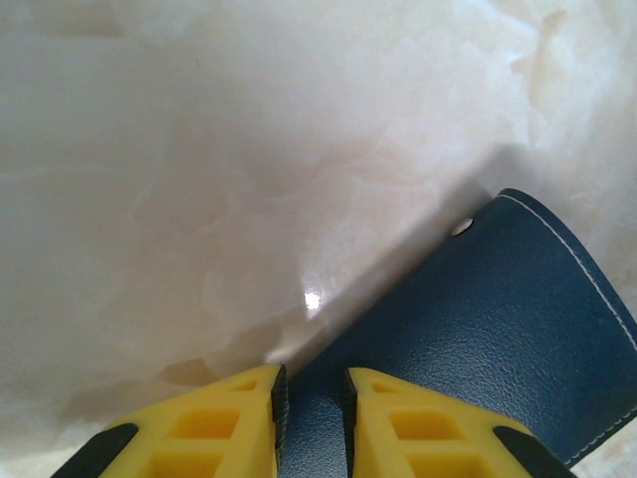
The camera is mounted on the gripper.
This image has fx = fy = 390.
Looking at this photo, is pixel [557, 60] farther from the camera than pixel [248, 177]? True or false? True.
Does pixel [334, 322] appear closer to the camera than pixel [15, 207] in this picture? True or false? False.
20 centimetres — is pixel [21, 394] closer than that to the camera? True or false? True.
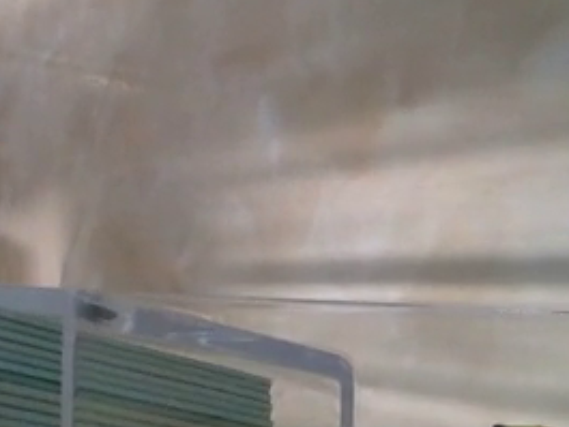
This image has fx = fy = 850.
Does pixel [185, 174] appear closer to the camera than pixel [402, 258] in this picture? True or false? False.
20 centimetres — is pixel [492, 138] closer than that to the camera? True or false? True.
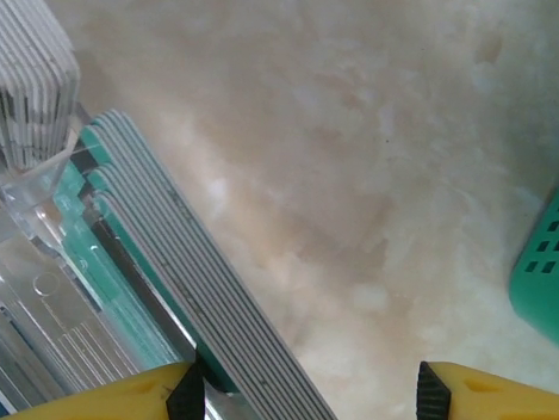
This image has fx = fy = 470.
Does pixel [100, 150] appear closer to the camera than pixel [385, 303] in this picture? True or false? True.
40 centimetres — is pixel [215, 90] closer than that to the camera? True or false? True.
